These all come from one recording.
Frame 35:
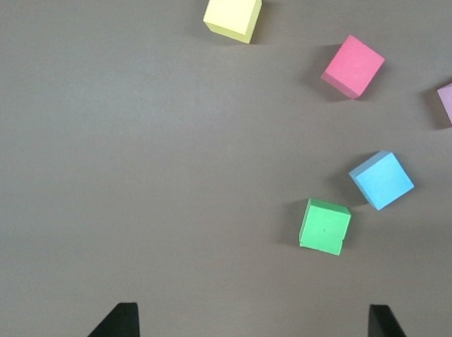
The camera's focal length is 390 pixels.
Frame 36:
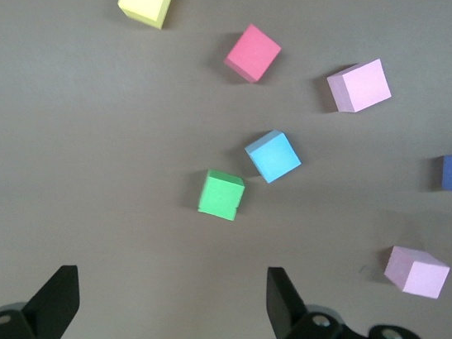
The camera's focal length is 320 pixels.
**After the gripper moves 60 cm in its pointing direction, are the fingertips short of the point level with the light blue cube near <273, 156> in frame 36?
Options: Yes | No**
No

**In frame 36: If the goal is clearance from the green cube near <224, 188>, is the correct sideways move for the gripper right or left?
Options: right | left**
left

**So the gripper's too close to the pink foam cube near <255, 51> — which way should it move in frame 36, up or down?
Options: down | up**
down

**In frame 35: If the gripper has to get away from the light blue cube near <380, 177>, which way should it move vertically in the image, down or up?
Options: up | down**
down

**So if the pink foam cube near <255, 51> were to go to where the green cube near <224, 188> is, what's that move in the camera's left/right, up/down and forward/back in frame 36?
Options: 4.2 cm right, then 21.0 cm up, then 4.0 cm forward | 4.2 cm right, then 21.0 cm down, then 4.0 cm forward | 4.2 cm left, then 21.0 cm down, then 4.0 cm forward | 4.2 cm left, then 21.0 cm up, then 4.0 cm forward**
4.2 cm left, then 21.0 cm down, then 4.0 cm forward

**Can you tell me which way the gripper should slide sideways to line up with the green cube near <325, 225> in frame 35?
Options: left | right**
right

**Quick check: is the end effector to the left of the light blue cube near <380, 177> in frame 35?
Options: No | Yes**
Yes

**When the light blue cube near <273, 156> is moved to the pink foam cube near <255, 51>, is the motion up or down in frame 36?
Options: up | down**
up

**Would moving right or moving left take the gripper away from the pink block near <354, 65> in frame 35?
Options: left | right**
left

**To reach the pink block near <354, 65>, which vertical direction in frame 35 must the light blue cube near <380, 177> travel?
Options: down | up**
up

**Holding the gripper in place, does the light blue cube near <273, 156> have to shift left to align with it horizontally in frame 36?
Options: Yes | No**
Yes

